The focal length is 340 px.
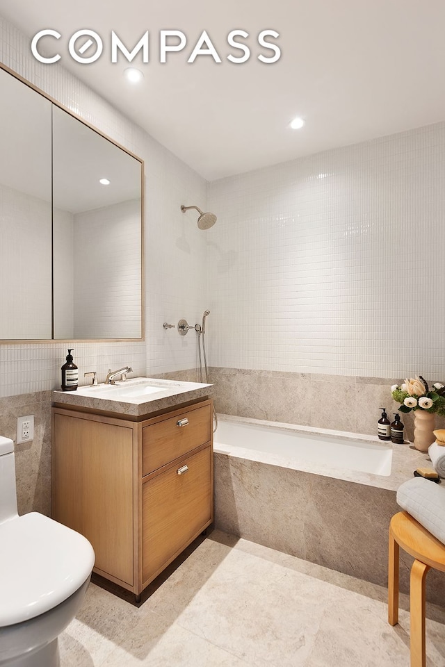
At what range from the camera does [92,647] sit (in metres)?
1.30

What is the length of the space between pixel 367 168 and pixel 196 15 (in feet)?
4.95

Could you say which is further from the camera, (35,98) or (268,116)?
(268,116)

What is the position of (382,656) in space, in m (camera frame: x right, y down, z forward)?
(0.60, 1.21, 1.27)

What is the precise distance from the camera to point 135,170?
226cm

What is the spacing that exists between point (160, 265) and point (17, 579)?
77.7 inches

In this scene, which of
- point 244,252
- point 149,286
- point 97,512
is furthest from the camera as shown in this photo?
point 244,252

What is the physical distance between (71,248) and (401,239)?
214 cm

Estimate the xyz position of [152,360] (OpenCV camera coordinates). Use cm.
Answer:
(-51, 20, 246)

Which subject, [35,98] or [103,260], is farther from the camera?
[103,260]

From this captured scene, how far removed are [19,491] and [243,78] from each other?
2.43 metres

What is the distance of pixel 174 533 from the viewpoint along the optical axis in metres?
1.72

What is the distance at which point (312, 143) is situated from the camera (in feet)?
8.20

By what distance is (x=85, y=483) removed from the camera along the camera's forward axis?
1626 mm

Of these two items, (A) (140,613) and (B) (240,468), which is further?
(B) (240,468)

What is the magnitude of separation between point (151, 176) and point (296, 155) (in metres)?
1.15

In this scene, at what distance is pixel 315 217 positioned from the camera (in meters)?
2.63

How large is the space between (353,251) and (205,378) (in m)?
1.61

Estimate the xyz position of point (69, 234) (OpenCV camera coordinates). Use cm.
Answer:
(-84, -54, 186)

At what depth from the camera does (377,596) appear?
1.56m

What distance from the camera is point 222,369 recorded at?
3.02 meters

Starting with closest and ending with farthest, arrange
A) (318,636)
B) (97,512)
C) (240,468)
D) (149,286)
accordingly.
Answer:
(318,636) < (97,512) < (240,468) < (149,286)

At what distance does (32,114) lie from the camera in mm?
1664
